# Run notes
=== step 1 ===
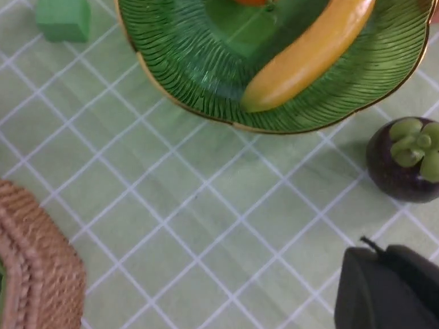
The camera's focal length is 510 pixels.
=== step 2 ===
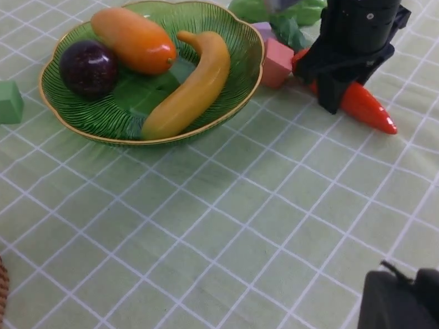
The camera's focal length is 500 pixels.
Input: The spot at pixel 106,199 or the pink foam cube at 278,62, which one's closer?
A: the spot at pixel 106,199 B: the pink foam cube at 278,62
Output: A
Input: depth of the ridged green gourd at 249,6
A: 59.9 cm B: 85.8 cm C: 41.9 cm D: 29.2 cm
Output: A
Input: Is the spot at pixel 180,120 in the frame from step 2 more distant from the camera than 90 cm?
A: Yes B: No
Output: B
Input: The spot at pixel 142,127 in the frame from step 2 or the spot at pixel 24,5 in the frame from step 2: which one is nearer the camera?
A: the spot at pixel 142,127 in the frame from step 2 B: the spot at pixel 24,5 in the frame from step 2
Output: A
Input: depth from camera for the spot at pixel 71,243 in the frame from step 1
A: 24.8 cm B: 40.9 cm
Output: B
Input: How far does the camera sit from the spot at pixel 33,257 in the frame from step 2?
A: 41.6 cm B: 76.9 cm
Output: A
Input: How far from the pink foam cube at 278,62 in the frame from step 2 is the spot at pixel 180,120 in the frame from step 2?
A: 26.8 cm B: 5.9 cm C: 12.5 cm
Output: C
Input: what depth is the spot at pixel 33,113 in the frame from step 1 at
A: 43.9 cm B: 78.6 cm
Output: A
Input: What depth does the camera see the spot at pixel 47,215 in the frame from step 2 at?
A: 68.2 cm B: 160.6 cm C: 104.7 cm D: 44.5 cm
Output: D
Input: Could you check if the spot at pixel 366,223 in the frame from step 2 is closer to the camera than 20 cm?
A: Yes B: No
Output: B
